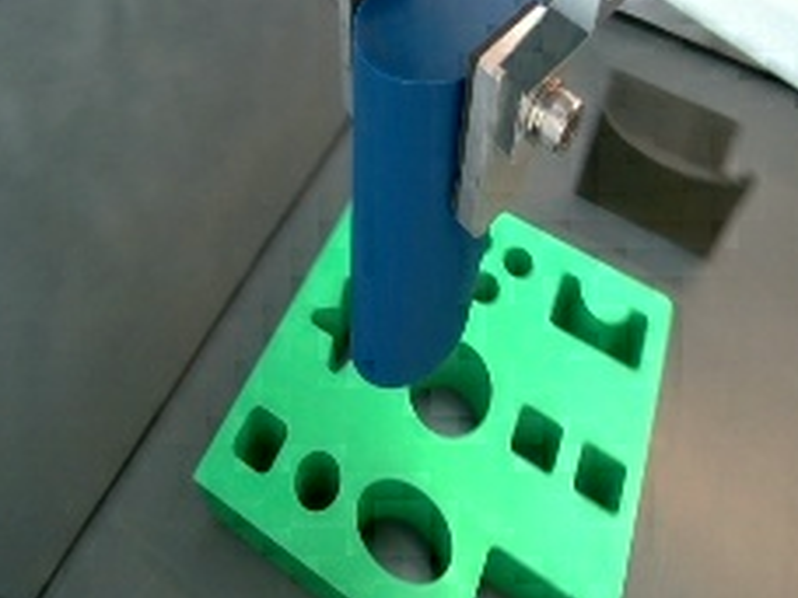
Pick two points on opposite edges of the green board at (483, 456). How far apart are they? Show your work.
Physical size ≈ 22.9 cm
Endpoints: (272, 344), (633, 537)
Size in the image = √((633 - 272)² + (537 - 344)²) = 409 px
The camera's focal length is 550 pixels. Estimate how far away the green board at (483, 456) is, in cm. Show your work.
Distance = focal length × physical size / size in the image = 550 × 22.9 / 409 = 30.8 cm
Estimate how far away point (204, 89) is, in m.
0.42
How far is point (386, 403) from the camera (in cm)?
33.5
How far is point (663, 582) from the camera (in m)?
0.34
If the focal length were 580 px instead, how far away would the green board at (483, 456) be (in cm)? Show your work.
Distance = focal length × physical size / size in the image = 580 × 22.9 / 409 = 32.5 cm
